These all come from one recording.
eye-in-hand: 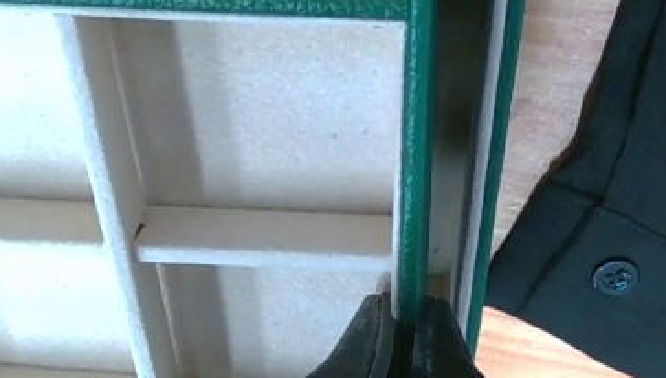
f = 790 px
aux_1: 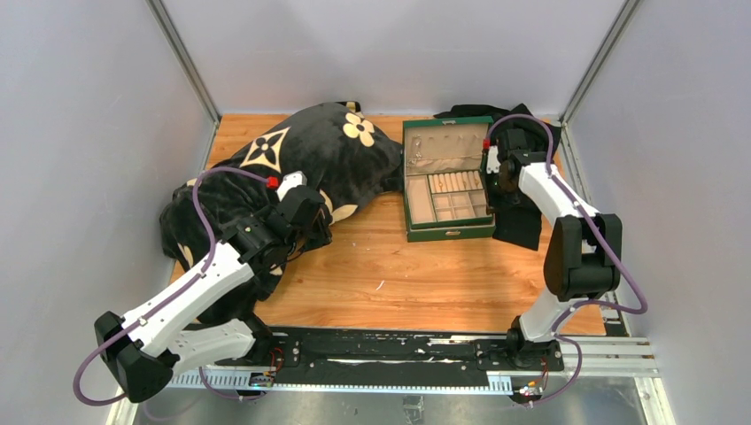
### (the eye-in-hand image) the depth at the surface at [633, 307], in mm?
about 213 mm

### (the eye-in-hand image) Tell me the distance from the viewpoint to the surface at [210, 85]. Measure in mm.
about 155 mm

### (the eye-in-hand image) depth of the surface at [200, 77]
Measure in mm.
about 154 mm

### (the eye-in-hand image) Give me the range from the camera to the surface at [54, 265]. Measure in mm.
about 178 mm

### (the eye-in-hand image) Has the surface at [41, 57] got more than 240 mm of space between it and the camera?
no

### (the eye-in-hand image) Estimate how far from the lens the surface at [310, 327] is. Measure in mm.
about 174 mm

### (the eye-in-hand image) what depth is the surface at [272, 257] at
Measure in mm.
about 155 mm

